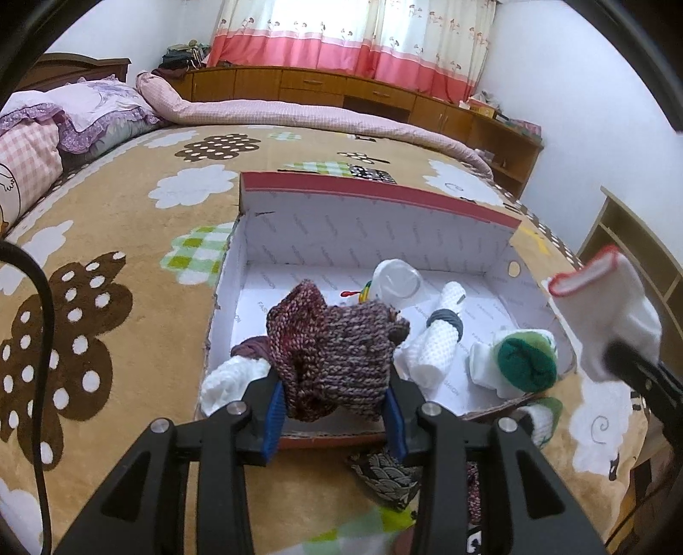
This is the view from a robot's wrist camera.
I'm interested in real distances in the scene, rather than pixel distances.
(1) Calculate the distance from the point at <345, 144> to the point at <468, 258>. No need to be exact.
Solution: 0.58 metres.
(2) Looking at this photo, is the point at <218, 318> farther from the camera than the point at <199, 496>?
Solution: Yes.
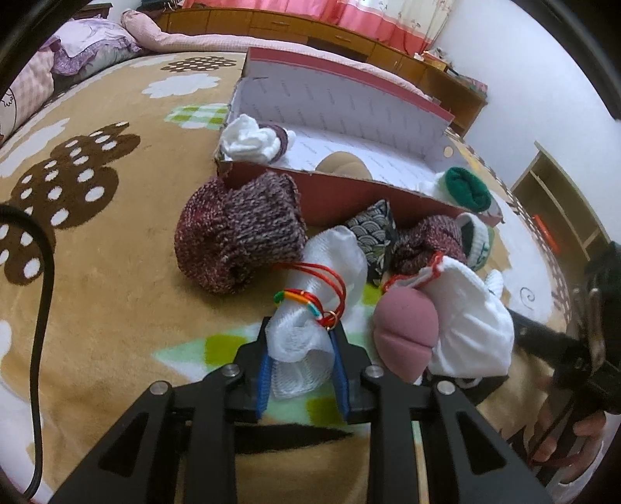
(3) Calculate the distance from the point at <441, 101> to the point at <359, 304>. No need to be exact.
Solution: 2.39 metres.
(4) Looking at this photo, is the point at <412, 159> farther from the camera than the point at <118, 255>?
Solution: Yes.
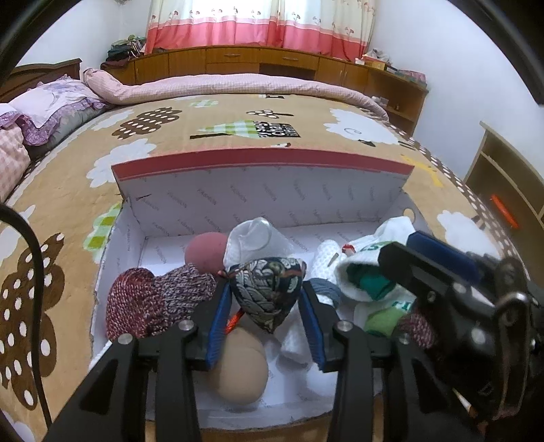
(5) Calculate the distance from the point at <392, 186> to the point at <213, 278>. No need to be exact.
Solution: 0.19 metres.
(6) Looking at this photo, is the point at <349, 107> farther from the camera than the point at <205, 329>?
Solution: Yes.
